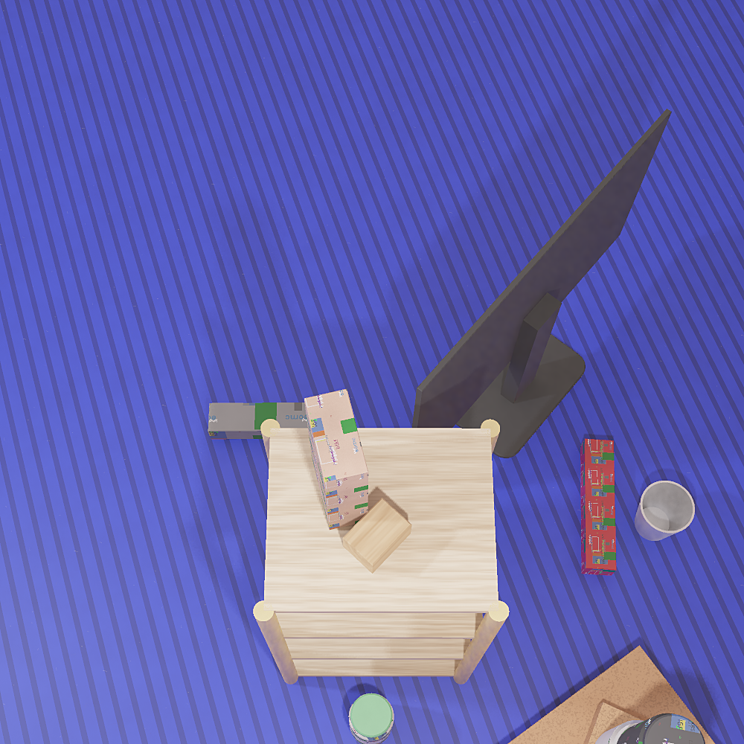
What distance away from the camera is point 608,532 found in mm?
1648

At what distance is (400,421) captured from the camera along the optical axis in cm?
175.4

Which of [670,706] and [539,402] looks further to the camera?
[539,402]

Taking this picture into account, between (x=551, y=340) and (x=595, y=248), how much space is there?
21.3 cm

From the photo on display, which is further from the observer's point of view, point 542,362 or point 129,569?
point 542,362

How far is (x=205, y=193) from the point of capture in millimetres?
1915

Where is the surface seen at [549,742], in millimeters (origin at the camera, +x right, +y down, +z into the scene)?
(235, 491, 1478)

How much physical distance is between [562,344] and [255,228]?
1.803ft

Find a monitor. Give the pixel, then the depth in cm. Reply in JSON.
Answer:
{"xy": [532, 322], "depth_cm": 151.3}

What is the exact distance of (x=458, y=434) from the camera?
1233 mm

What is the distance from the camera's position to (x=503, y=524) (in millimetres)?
1690

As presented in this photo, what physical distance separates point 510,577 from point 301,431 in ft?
1.852

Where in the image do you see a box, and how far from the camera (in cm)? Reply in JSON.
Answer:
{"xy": [251, 418], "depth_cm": 171.3}

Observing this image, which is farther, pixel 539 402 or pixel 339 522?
pixel 539 402

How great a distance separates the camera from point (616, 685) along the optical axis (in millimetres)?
1508

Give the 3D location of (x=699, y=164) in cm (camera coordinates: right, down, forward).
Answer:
(57.2, -36.1, 194.6)

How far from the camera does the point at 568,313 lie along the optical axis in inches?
72.06

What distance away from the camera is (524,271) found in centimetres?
135.1

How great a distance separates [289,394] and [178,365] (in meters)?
0.186
